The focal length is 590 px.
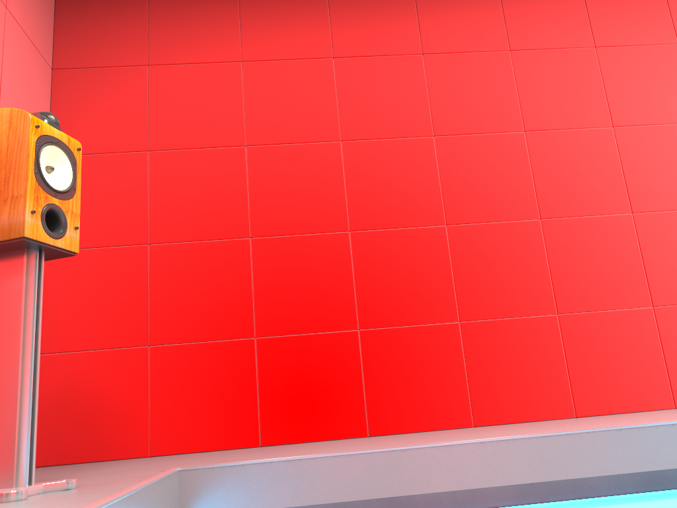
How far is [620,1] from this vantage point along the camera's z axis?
11.3 feet

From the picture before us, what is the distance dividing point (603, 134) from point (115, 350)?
277 cm

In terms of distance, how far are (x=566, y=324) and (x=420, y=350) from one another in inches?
29.5

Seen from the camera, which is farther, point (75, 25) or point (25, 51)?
point (75, 25)

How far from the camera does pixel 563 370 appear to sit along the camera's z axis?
286 cm

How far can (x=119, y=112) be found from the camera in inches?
121

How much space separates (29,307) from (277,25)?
226 centimetres

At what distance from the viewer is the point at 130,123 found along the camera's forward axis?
3.05 meters

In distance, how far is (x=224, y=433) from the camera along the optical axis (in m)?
2.69

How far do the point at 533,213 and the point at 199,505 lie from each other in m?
2.14

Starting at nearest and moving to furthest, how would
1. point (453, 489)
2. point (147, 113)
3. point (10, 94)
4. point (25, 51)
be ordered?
point (453, 489), point (10, 94), point (25, 51), point (147, 113)

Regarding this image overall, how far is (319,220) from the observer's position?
2980 millimetres

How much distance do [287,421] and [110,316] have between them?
38.5 inches

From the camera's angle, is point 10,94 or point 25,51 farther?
point 25,51

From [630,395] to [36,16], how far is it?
3484 mm

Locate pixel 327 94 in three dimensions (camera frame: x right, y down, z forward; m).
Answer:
(-0.06, -0.86, 3.16)

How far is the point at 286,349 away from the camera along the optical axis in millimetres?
2804

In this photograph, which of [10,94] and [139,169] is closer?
[10,94]

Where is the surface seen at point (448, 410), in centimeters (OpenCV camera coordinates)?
(52, 74, 278)

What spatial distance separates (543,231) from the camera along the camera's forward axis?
3.04 m

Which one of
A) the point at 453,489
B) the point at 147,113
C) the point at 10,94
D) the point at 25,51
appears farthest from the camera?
the point at 147,113

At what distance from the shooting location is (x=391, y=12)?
131 inches

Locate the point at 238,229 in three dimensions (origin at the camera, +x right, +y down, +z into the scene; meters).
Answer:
(-0.50, -0.12, 2.94)
